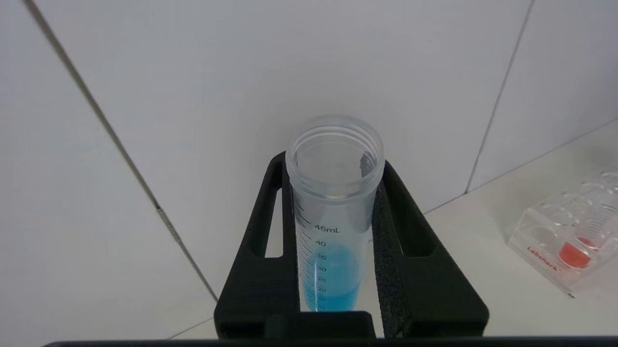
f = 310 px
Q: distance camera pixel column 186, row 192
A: 267 mm
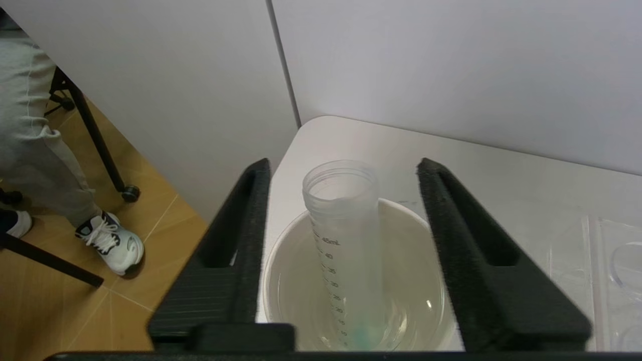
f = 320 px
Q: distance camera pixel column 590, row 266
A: 217 mm
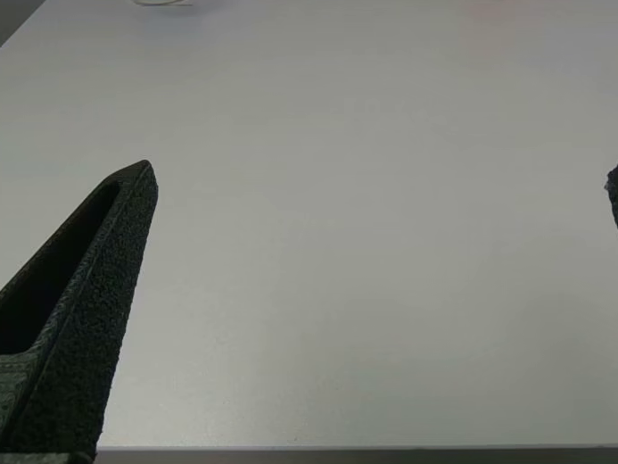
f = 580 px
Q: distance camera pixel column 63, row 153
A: 358 mm
